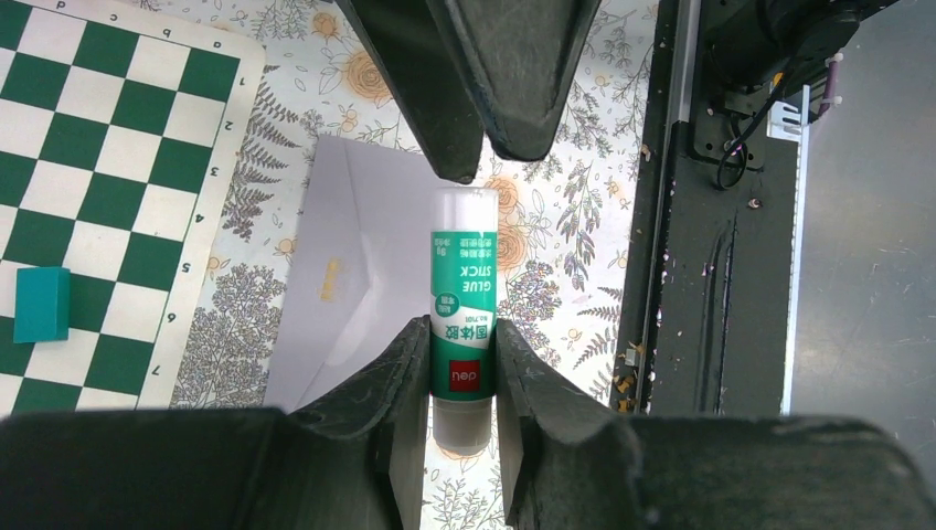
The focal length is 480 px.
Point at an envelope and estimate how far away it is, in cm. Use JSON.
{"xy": [359, 289], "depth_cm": 35.7}
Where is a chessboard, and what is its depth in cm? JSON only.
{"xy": [128, 83], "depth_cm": 35.1}
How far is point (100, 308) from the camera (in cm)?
33.0
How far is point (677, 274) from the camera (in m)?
0.40
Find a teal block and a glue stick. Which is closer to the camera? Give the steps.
Teal block: at (43, 282), depth ≈ 31.4 cm
Glue stick: at (463, 309), depth ≈ 13.1 cm
Compare the depths: 13.1 < 31.4
Closer to the camera: glue stick
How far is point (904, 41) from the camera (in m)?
0.47
